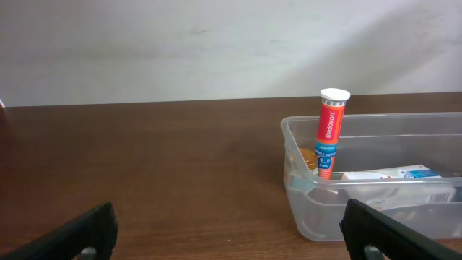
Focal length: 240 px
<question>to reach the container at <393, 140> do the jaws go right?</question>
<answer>Yes</answer>
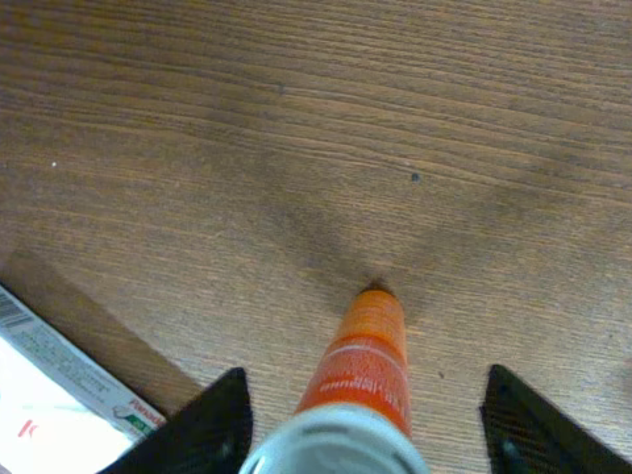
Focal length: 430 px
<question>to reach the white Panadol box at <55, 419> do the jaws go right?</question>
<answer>No</answer>
